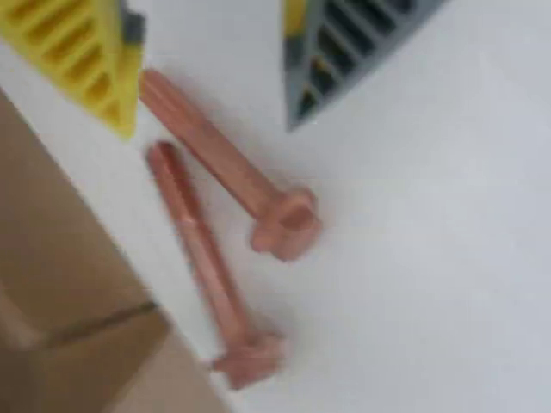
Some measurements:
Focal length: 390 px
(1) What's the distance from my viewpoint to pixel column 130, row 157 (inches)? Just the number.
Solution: 7.2
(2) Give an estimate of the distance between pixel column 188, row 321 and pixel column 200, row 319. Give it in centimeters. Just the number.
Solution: 0.5
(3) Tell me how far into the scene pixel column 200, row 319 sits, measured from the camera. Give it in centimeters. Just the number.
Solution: 18.6
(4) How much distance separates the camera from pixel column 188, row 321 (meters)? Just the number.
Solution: 0.186
